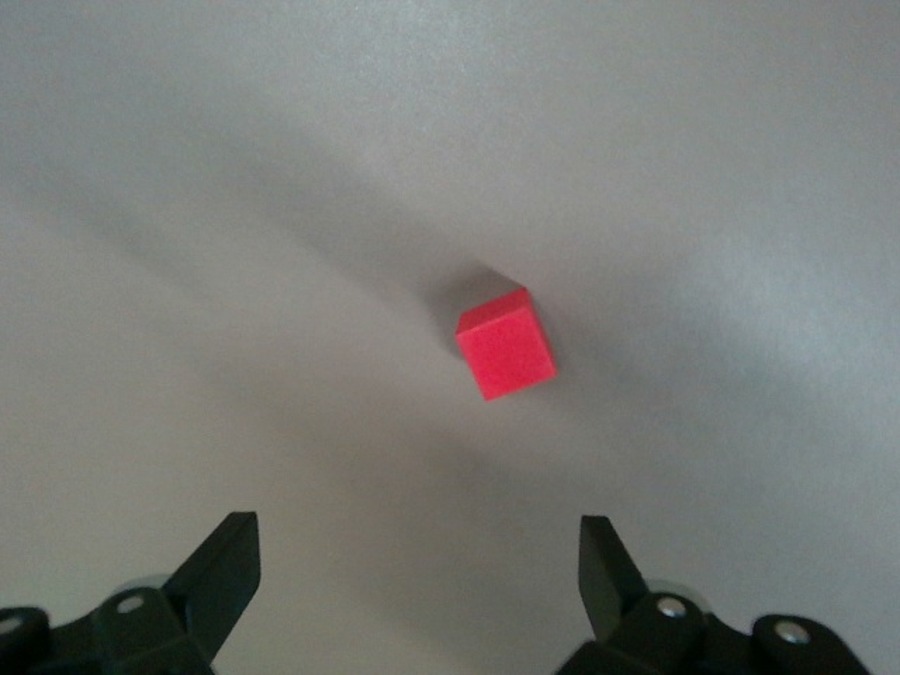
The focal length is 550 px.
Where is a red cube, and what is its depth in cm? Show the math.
Position in the image: (506, 346)
Edges: (486, 302), (522, 389)
Apparent size = √((522 - 486)² + (389 - 302)²) = 94 px
Actual size ≈ 4.0 cm
Depth = focal length × actual size / apparent size = 550 × 4.0 / 94 = 23.4 cm
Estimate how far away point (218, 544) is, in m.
0.129
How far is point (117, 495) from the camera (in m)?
0.290
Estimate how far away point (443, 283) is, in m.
0.235
